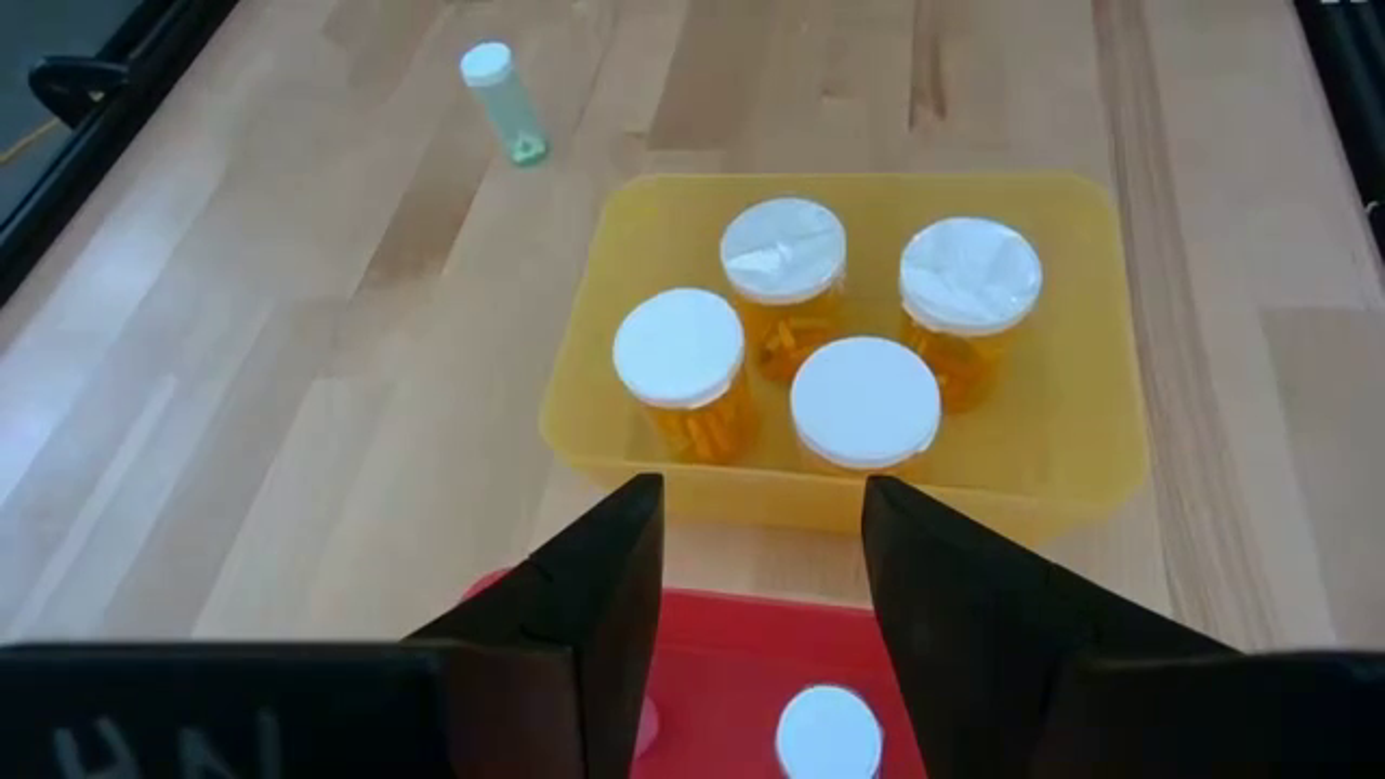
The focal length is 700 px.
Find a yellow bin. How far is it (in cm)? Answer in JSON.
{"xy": [1083, 466], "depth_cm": 24.3}
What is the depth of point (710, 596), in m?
0.20
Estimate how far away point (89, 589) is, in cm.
31.4
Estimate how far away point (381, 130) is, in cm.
44.6
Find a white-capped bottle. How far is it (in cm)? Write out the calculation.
Position in the image: (827, 732)
Endpoints: (775, 731), (881, 731)
Size in the image = 881 − 775 = 106 px
Physical size ≈ 2.7 cm
Distance from the camera = focal length × physical size / size in the image = 700 × 2.7 / 106 = 17.8 cm
